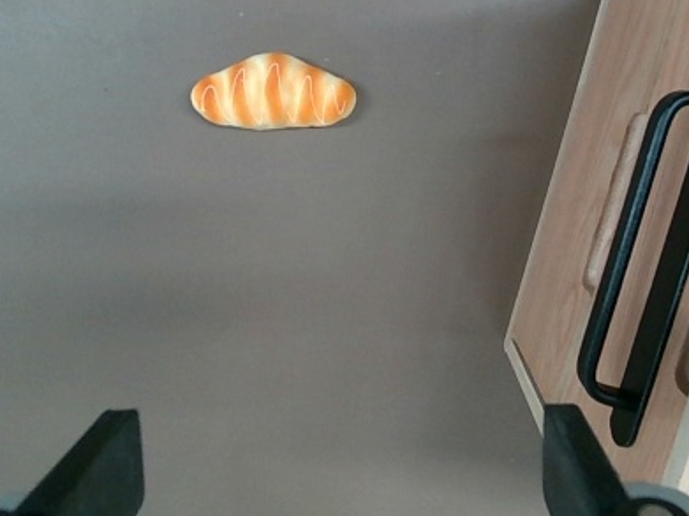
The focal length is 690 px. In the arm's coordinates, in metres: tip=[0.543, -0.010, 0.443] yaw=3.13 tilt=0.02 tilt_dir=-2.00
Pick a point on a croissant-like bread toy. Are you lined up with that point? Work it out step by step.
Croissant-like bread toy: pixel (272, 90)
Where the gripper would land: (368, 152)
Gap right in the image ≈ -0.077 m
Gap up in the image ≈ 0.056 m
Image right, in the arm's axes = (cos(yaw), sin(yaw)) = (cos(3.13), sin(3.13)) = (-1.000, 0.012)
Image up, in the arm's axes = (-sin(yaw), cos(yaw)) = (-0.012, -1.000)
Move = gap right * image right + gap up * image up = -0.077 * (-1.000, 0.012) + 0.056 * (-0.012, -1.000) = (0.076, -0.057) m
Target = tip + move = (0.543, -0.010) + (0.076, -0.057) = (0.619, -0.067) m
Length of the move = sqrt(0.076^2 + (-0.057)^2) = 0.095 m
Lined up (within 0.02 m)? 0.095 >= 0.02, so no
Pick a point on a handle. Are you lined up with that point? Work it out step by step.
Handle: pixel (628, 398)
Where the gripper would land: (368, 152)
Gap right in the image ≈ 0.138 m
Gap up in the image ≈ -0.099 m
Image right, in the arm's axes = (cos(yaw), sin(yaw)) = (cos(3.13), sin(3.13)) = (-1.000, 0.012)
Image up, in the arm's axes = (-sin(yaw), cos(yaw)) = (-0.012, -1.000)
Move = gap right * image right + gap up * image up = 0.138 * (-1.000, 0.012) + (-0.099) * (-0.012, -1.000) = (-0.137, 0.101) m
Target = tip + move = (0.543, -0.010) + (-0.137, 0.101) = (0.406, 0.091) m
Length of the move = sqrt((-0.137)^2 + 0.101^2) = 0.170 m
Lined up (within 0.02 m)? 0.170 >= 0.02, so no
